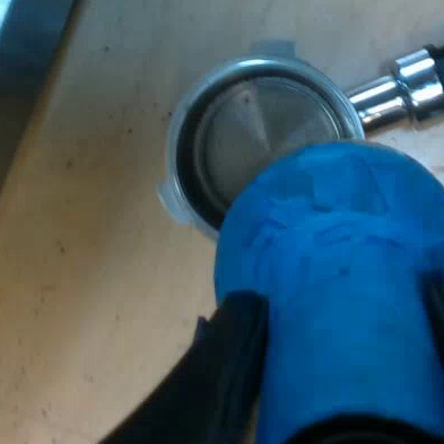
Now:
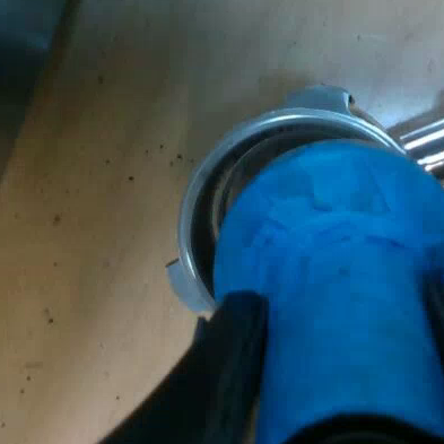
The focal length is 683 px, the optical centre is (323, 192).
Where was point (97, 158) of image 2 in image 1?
[102, 115]
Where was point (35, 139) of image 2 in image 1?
[52, 99]
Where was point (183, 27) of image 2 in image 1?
[173, 9]
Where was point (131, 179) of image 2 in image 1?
[130, 131]
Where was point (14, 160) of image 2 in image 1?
[34, 116]
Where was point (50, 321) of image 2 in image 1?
[61, 250]
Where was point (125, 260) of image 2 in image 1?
[124, 199]
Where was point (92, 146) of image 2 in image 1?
[98, 105]
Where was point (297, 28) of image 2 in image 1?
[265, 10]
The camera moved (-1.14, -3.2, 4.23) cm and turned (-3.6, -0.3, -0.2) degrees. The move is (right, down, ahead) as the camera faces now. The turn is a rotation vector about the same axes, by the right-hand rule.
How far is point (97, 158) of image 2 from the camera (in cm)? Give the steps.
Match in image 1: (102, 115)
Lens distortion: small
With the camera's turn undone = (102, 115) rotated by (3.6, 0.3, 0.2) degrees = (104, 71)
Disparity in y = 71 - 158 = -87 px
Pixels from centre = 71 - 192 = -121 px
Depth = (focal length * move down - pixels from centre * move ahead) / disparity = (683 * (-3.2) - (-121) * 4.23) / (-87) = (-2185.6 - (-511.83)) / (-87) = -1673.77 / (-87) = 19.2 cm
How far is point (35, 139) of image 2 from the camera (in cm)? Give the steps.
Match in image 1: (52, 99)
Lens distortion: small
With the camera's turn undone = (52, 99) rotated by (3.6, 0.3, 0.2) degrees = (54, 54)
Disparity in y = 54 - 139 = -85 px
Pixels from centre = 54 - 192 = -138 px
Depth = (focal length * move down - pixels from centre * move ahead) / disparity = (683 * (-3.2) - (-138) * 4.23) / (-85) = (-2185.6 - (-583.74)) / (-85) = -1601.86 / (-85) = 18.8 cm
